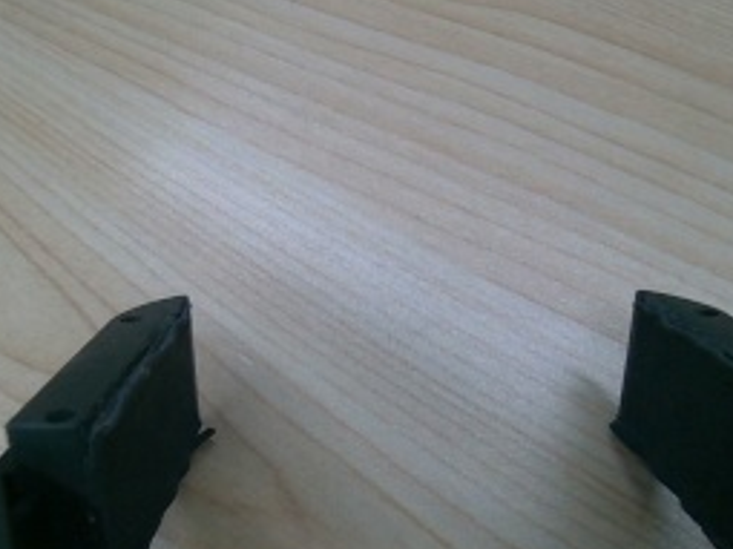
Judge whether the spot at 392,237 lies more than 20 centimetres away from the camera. No
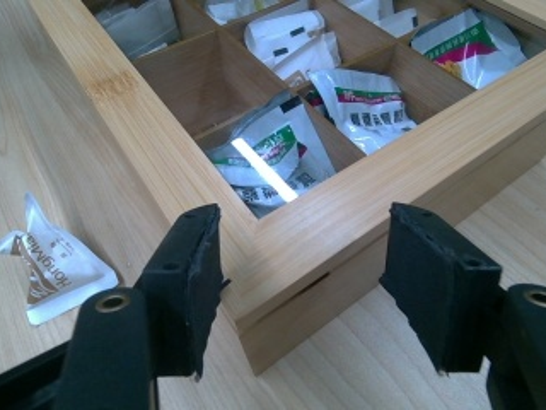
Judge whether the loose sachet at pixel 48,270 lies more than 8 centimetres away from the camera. Yes
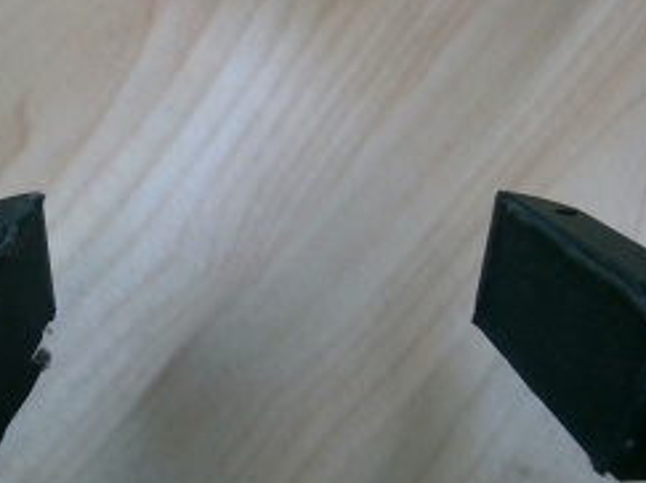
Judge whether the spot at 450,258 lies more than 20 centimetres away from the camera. No
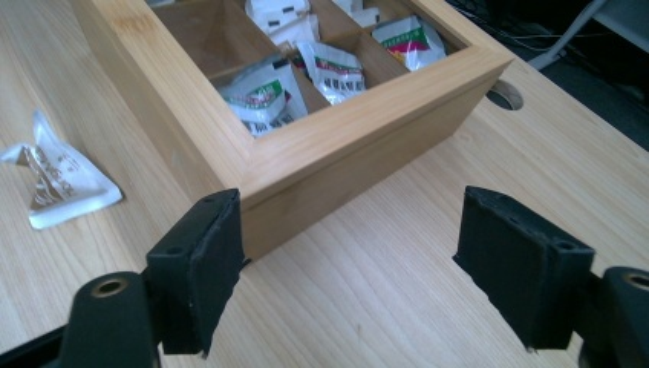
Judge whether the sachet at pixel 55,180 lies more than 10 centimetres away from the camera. Yes
